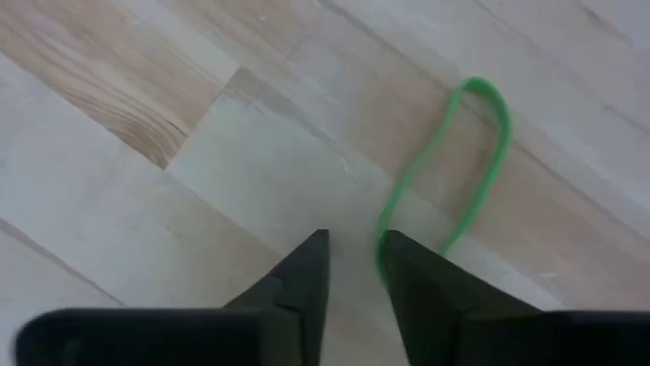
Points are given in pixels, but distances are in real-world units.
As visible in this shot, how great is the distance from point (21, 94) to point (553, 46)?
17.7 centimetres

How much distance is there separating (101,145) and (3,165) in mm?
32

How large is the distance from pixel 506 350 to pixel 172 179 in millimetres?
102

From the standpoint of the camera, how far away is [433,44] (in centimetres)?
10.9

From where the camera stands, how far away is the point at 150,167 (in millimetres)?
108

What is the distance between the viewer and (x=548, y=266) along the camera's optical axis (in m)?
0.11

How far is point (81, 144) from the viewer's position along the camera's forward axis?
107mm

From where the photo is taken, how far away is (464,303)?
0.06m

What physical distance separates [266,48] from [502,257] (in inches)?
4.17

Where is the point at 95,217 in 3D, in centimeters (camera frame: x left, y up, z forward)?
(7.6, -1.1, 10.8)

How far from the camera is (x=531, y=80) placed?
0.11m

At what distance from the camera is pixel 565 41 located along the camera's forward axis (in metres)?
0.11

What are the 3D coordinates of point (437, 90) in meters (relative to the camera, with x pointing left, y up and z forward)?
(-0.037, 0.031, 0.110)

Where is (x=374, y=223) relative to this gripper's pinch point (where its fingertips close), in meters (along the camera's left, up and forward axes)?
(-0.005, 0.006, 0.001)

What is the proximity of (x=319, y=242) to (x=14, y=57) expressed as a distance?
11.5cm

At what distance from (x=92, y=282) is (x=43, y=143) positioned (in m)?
0.05

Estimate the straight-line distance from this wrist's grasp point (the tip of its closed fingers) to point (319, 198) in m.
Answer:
0.02

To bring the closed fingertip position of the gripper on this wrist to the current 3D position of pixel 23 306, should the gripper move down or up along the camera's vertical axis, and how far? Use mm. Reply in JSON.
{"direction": "down", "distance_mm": 22}

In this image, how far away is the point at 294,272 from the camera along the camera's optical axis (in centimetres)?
7.3

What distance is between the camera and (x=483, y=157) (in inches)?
4.35

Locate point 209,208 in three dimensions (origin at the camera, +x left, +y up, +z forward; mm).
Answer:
(39, -8, 108)

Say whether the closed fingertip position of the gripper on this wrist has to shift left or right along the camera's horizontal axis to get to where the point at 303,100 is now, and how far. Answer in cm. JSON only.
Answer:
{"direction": "left", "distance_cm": 1.8}
